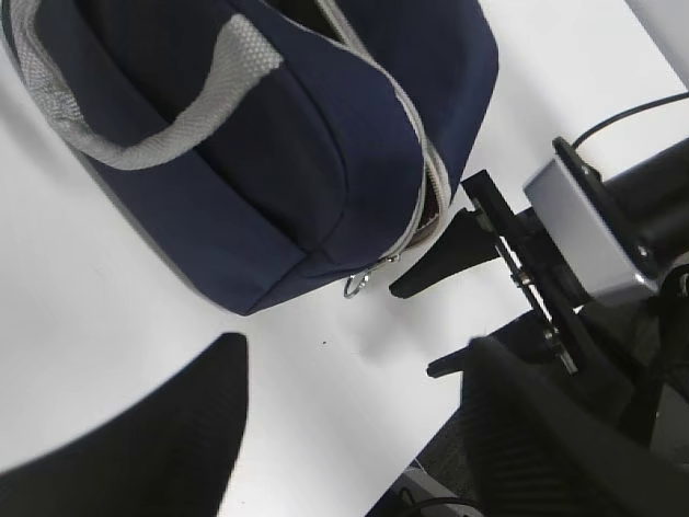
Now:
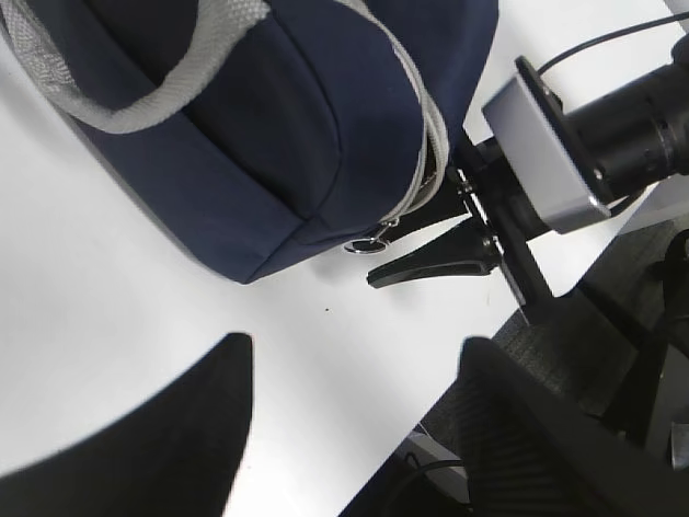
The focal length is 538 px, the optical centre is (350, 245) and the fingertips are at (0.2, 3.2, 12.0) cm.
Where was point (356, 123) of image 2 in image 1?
[362, 164]
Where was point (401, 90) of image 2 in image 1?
[403, 131]
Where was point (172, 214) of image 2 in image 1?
[174, 244]
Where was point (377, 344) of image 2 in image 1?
[374, 379]
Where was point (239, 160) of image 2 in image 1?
[244, 197]
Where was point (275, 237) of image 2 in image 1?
[277, 269]
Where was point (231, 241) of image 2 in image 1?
[233, 274]
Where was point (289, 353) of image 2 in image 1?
[286, 386]
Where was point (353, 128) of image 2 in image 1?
[359, 169]
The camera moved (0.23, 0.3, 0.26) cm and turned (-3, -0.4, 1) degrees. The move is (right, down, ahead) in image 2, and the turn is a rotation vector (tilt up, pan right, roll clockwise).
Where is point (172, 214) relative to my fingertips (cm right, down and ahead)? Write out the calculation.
In image 1: (174, 244)
Lens distortion: small
With the camera's turn undone = (174, 244) rotated by (3, 0.4, -1) degrees = (178, 219)
Shift in x = 178 - 172 = 6 px, too small to triangulate
Depth ≈ 29.6 cm
Right of the camera = (x - centre x) * depth / focal length = (172 - 350) * 29.6 / 538 = -9.8 cm
Down from the camera = (y - centre y) * depth / focal length = (214 - 245) * 29.6 / 538 = -1.7 cm
Offset = (right, down, depth) - fingertips = (-9.8, -1.7, 29.6) - (0.2, 3.2, 12.0) = (-10.0, -4.9, 17.6) cm
Between the fingers? no
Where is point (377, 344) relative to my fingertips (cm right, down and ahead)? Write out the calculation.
In image 1: (374, 379)
Lens distortion: small
With the camera's turn undone = (374, 379) rotated by (3, 0.4, -1) degrees = (380, 349)
Shift in y = 349 - 344 = 5 px, too small to triangulate
Depth ≈ 36.0 cm
Right of the camera = (x - centre x) * depth / focal length = (377 - 350) * 36.0 / 538 = 1.8 cm
Down from the camera = (y - centre y) * depth / focal length = (344 - 245) * 36.0 / 538 = 6.6 cm
Offset = (right, down, depth) - fingertips = (1.8, 6.6, 36.0) - (0.2, 3.2, 12.0) = (1.6, 3.4, 24.0) cm
Between the fingers? no
